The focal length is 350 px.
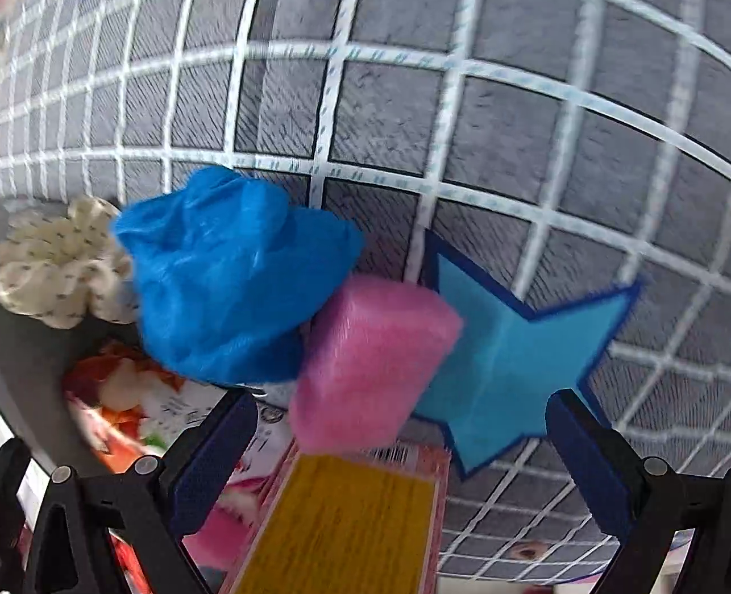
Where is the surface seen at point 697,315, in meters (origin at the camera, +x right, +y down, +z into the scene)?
(0.122, 0.008, 0.086)

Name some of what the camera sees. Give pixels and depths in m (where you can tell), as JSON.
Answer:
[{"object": "pink sponge", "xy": [374, 362]}, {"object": "crumpled blue cloth", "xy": [227, 277]}, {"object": "grey checked mat", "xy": [511, 101], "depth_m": 0.083}, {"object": "flat blue star", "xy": [516, 362], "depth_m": 0.124}]

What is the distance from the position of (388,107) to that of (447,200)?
35mm

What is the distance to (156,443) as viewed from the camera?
0.482ft

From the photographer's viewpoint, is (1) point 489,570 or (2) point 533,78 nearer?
(2) point 533,78

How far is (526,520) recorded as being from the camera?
174mm

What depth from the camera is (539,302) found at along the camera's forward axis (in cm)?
11.0

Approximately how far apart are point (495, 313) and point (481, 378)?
0.031m

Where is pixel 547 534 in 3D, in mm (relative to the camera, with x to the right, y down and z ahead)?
(120, 166, 176)

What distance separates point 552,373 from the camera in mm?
121

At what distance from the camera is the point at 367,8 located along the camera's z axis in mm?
81

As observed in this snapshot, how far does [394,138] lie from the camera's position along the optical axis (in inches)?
3.96

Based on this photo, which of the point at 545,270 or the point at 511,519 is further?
the point at 511,519

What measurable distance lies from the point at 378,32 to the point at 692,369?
0.564 feet

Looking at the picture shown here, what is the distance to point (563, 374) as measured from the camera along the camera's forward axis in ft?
0.393

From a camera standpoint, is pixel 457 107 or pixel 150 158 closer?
pixel 457 107

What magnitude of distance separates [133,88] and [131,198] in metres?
0.057

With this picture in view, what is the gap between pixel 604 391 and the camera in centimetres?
11.6
